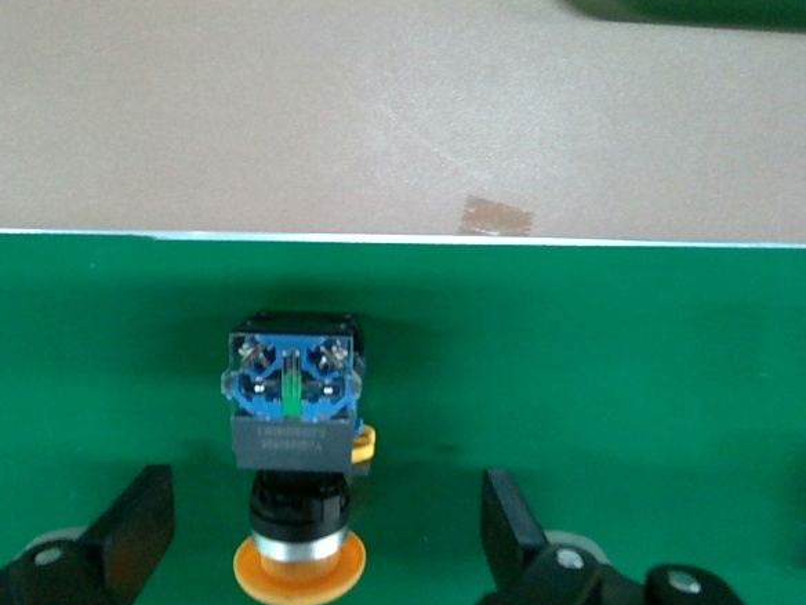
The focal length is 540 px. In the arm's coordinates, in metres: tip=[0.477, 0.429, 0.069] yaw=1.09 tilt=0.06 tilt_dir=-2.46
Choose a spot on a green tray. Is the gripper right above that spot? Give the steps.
Green tray: at (627, 376)
Where the gripper would land: (332, 484)
Gap right in the picture ≈ 0.089 m
Gap up in the picture ≈ 0.032 m
Picture right, in the arm's axes = (cos(yaw), sin(yaw)) = (cos(1.09), sin(1.09)) = (0.462, 0.887)
Picture up, in the arm's axes = (-sin(yaw), cos(yaw)) = (-0.887, 0.462)
Move = gap right × picture right + gap up × picture up = 0.089 × (0.462, 0.887) + 0.032 × (-0.887, 0.462) = (0.013, 0.094) m
Goal = tip + move = (0.477, 0.429) + (0.013, 0.094) = (0.490, 0.523) m
Distance to move = √(0.013² + 0.094²) = 0.095 m
Lined up (within 0.02 m)? 0.095 ≥ 0.02, so no
